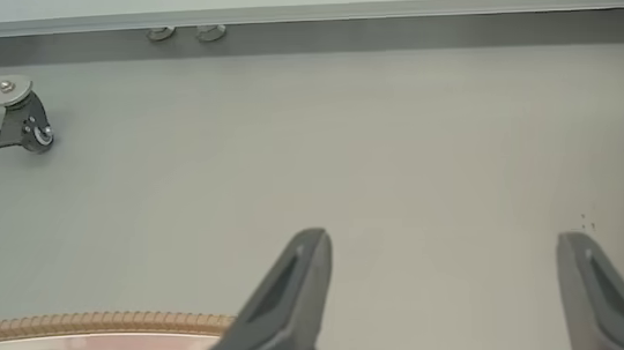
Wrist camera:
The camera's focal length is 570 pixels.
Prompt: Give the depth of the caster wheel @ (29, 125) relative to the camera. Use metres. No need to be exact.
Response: 0.69 m

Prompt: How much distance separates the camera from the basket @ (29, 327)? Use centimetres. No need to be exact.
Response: 37 cm

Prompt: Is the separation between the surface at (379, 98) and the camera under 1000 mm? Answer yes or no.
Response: Yes

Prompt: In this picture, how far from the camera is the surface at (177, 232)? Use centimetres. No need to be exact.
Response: 59 cm

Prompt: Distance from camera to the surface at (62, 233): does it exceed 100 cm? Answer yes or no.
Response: No

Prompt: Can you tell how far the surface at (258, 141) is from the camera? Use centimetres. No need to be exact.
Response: 65 cm

